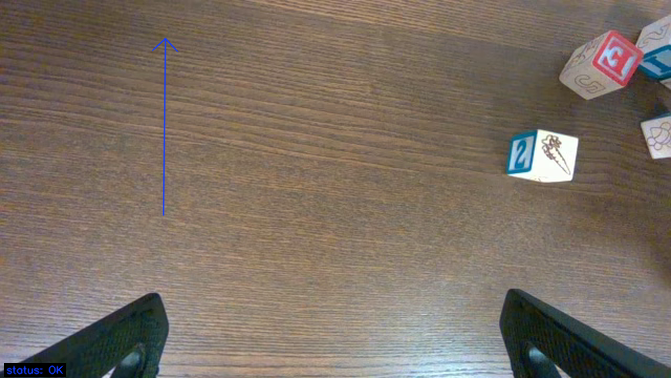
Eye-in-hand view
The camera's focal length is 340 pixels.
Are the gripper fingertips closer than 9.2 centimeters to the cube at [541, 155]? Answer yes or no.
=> No
